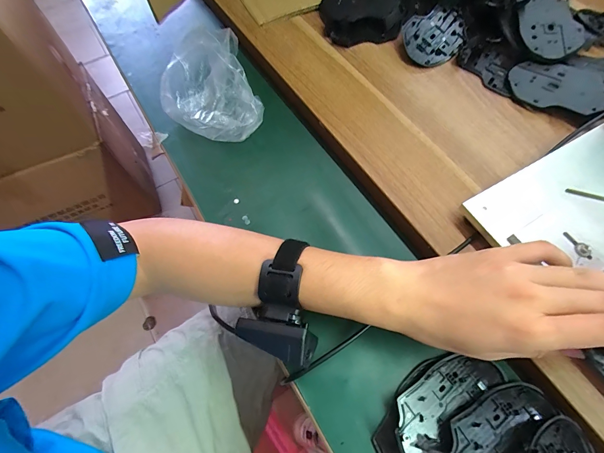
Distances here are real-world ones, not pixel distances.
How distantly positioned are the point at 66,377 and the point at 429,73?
1205mm

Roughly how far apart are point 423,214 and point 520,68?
0.260 m

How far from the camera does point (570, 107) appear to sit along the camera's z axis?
14.89 inches

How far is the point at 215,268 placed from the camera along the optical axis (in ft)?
0.910

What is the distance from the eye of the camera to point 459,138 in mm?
374

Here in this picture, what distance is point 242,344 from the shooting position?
1.481 ft

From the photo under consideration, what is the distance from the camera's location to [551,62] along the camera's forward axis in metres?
0.403

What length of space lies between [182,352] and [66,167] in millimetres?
697

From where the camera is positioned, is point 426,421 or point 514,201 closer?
point 426,421

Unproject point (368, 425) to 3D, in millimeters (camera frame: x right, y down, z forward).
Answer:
(58, 173, 273)

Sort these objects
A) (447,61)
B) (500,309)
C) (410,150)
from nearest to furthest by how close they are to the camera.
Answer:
(500,309), (410,150), (447,61)

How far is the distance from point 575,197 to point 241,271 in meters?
0.332

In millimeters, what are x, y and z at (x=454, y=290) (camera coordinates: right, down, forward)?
(110, 47, 228)

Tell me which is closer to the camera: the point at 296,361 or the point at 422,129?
the point at 296,361

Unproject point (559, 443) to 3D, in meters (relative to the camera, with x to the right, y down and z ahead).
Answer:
(0.198, 0.167, 0.242)

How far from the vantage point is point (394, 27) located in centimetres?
44.7

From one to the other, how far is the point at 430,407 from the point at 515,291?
128 mm

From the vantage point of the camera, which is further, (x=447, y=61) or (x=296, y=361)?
(x=447, y=61)

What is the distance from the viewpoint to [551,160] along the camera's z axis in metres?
0.330

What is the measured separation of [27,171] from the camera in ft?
2.654

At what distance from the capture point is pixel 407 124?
1.258ft

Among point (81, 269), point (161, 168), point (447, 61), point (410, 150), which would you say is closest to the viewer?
point (81, 269)

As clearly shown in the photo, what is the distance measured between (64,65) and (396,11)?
3.031 ft
